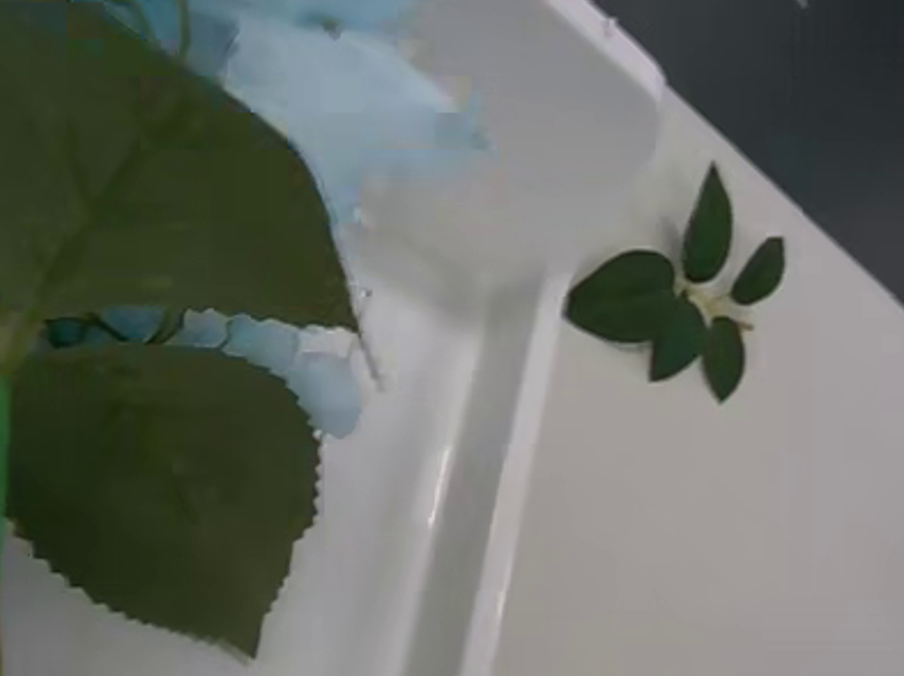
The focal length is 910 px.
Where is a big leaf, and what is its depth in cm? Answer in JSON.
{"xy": [707, 242], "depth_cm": 46.4}
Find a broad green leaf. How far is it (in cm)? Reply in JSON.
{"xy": [622, 297], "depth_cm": 44.2}
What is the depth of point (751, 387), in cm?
50.2
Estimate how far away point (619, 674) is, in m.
0.393
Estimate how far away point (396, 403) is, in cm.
34.4
